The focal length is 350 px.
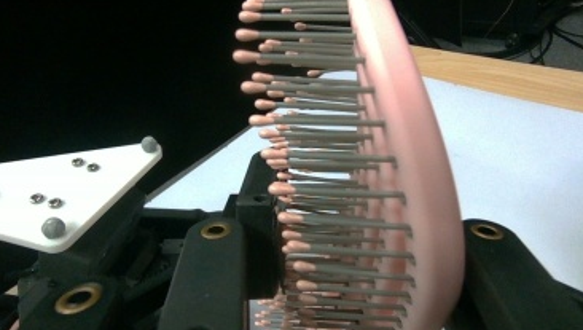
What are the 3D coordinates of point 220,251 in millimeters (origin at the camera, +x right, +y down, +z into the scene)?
(-13, 16, 66)

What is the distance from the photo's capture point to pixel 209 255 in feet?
0.21

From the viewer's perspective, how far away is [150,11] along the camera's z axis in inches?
37.09

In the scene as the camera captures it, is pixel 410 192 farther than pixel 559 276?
No

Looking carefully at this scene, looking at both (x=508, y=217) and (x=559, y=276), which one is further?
(x=508, y=217)

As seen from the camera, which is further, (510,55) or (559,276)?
(510,55)

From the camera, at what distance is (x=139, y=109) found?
38.91 inches

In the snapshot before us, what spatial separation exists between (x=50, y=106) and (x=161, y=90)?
28.0 centimetres

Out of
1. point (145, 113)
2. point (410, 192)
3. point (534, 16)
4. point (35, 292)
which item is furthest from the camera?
point (534, 16)

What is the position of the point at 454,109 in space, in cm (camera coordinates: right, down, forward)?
(18.9, -6.5, 39.6)

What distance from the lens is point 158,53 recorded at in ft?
3.22

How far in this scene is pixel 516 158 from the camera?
0.32 m

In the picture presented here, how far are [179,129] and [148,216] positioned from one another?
943 mm

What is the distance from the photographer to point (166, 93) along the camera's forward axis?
3.369 feet

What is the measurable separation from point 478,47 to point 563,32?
1.073ft

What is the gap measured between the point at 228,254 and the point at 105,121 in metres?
1.01

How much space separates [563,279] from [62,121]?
3.325 feet

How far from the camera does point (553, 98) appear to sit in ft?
1.26

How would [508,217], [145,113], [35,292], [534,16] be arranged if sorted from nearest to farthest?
[35,292]
[508,217]
[145,113]
[534,16]

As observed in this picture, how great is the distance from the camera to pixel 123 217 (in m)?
0.18

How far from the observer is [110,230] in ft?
0.57

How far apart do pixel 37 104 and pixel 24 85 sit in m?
0.05

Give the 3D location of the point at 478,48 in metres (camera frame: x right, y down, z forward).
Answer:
(0.792, -0.492, 1.436)
